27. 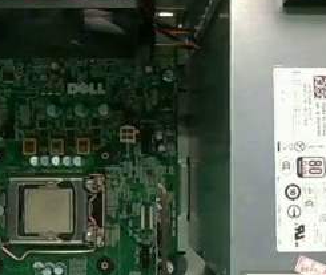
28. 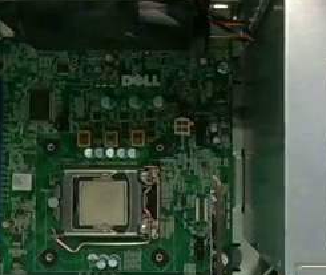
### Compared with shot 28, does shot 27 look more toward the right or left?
right

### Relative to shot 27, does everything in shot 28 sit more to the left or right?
right

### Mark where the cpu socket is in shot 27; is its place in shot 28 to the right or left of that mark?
right

